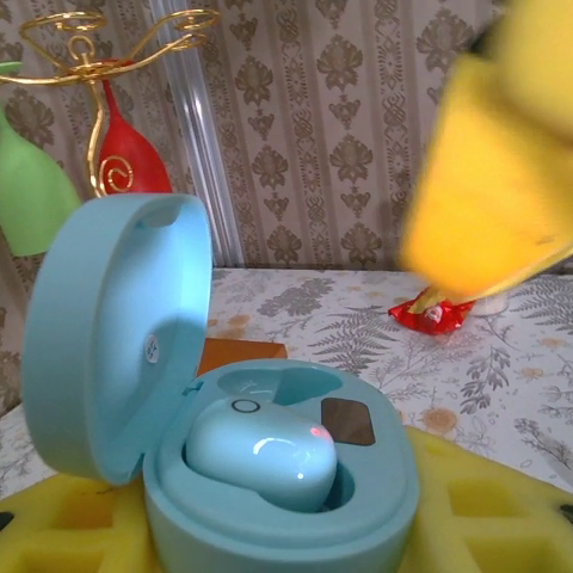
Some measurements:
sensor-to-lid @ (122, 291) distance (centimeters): 7.1
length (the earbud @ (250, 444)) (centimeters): 2.1
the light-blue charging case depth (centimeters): 6.7
